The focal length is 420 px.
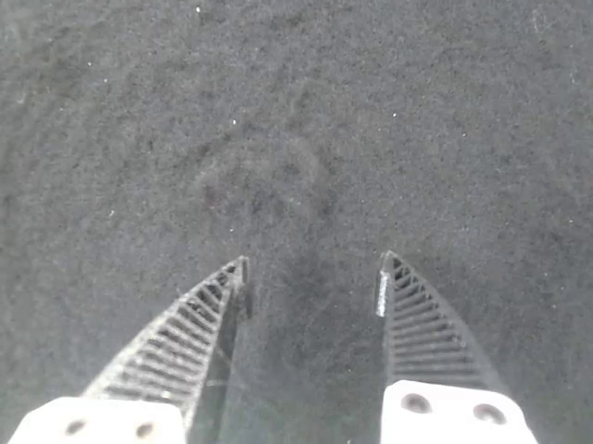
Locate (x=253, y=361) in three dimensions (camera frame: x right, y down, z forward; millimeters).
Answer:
(-13, 49, 140)

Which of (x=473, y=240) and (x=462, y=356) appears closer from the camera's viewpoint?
(x=462, y=356)

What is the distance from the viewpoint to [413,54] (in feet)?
0.525

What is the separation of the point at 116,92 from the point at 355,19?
93 millimetres

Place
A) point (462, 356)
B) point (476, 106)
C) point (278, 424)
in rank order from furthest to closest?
point (476, 106), point (278, 424), point (462, 356)

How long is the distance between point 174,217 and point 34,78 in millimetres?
72

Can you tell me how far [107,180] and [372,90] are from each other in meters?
0.101

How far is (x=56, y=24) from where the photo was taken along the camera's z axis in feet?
0.510

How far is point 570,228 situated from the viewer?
0.152 metres

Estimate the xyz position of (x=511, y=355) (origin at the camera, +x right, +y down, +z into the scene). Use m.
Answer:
(0.075, 0.048, 0.143)

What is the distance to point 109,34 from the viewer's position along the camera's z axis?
15.6 cm

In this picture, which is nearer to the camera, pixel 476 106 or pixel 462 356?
pixel 462 356

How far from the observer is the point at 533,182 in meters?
0.154

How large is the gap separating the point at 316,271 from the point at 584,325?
9.5cm

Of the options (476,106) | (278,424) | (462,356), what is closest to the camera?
(462,356)

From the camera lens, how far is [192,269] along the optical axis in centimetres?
14.4

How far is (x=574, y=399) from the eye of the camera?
0.142m

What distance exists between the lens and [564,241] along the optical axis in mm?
151

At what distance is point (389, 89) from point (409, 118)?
13mm

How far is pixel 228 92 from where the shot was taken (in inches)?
6.08

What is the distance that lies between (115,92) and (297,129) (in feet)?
0.220

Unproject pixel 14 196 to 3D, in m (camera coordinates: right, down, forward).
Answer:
(-0.095, -0.006, 0.146)

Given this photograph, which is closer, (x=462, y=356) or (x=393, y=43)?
(x=462, y=356)
